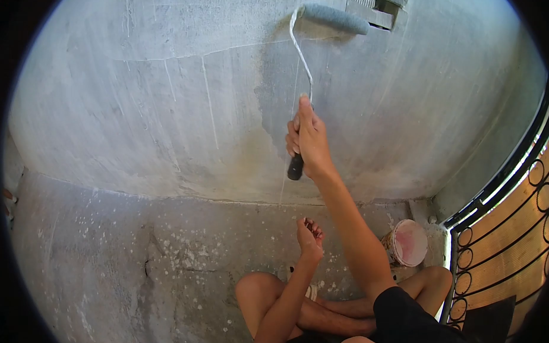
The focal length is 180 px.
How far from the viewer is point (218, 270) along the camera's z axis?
22.05 inches

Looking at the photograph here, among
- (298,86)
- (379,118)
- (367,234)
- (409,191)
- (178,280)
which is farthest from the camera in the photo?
(409,191)

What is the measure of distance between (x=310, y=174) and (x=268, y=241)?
1.326 ft

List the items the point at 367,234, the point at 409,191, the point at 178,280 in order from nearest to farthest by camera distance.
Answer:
the point at 367,234 < the point at 178,280 < the point at 409,191

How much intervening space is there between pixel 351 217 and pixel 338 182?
0.220 ft

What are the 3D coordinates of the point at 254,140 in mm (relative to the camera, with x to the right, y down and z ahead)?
(-50, -79, 456)

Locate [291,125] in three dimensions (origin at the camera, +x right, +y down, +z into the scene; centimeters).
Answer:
(2.9, -8.0, 31.1)

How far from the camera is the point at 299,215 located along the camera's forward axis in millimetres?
681

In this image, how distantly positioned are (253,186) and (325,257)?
363 mm

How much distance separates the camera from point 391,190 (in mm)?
629

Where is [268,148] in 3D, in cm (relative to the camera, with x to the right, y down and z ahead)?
(-1.5, -5.9, 47.9)

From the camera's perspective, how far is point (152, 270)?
52.0cm

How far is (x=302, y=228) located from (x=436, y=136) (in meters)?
0.50

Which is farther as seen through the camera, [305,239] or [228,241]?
[228,241]

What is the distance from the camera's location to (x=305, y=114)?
0.887 ft

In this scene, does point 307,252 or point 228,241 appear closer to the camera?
point 307,252

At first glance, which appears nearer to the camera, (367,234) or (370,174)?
(367,234)

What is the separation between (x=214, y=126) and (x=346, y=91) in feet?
1.02

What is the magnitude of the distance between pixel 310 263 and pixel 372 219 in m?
0.43

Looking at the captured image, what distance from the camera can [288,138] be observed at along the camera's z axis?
1.051 ft

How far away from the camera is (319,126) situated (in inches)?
11.43

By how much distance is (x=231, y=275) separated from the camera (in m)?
0.55

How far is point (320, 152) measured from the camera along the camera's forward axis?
281 mm
